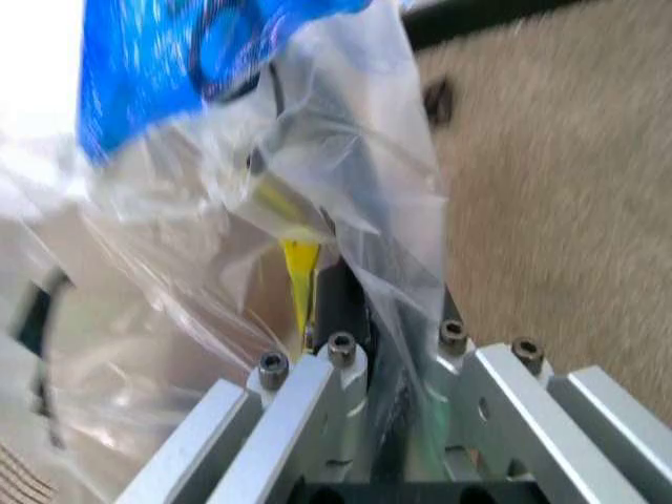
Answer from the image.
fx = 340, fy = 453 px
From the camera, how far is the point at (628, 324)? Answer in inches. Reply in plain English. Seen from the camera, the point at (628, 324) lies at a depth of 11.0 inches.
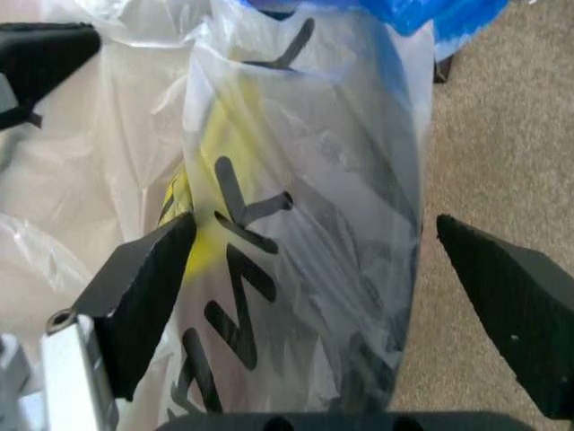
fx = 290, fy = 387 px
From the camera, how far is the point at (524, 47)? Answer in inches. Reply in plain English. Seen from the camera, the point at (524, 47) lies at a depth of 12.8 inches.
